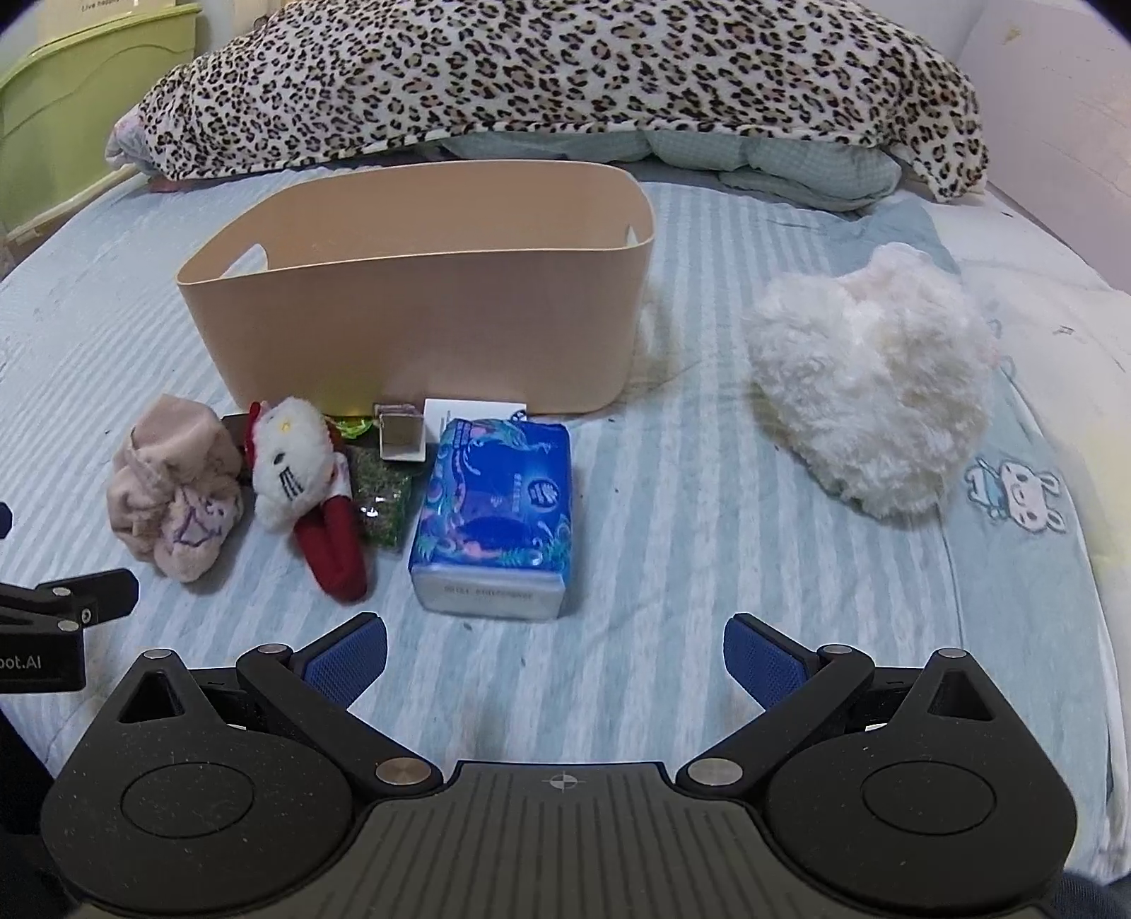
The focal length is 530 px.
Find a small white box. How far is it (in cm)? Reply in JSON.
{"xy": [403, 435], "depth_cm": 26.5}
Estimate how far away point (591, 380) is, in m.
0.306
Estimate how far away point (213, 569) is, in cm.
24.9
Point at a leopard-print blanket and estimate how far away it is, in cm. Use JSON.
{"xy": [566, 78], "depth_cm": 53.7}
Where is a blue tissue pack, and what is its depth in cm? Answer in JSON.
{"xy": [495, 517], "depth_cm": 23.8}
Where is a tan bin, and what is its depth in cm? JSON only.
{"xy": [425, 319], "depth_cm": 26.0}
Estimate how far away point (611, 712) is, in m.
0.219
